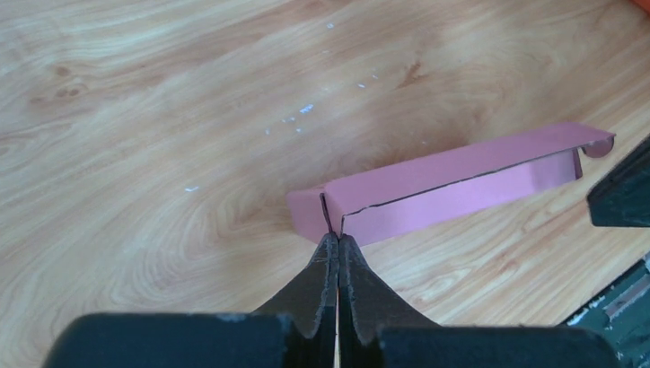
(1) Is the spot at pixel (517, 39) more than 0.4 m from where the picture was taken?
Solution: No.
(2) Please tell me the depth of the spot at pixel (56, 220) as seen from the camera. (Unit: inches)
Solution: 7.7 in.
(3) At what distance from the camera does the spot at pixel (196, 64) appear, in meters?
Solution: 0.218 m.
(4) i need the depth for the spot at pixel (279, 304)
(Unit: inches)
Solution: 3.3 in.
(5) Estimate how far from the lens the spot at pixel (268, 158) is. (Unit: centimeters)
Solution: 22.4 cm.
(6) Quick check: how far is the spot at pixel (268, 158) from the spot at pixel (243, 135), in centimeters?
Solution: 1.9 cm.
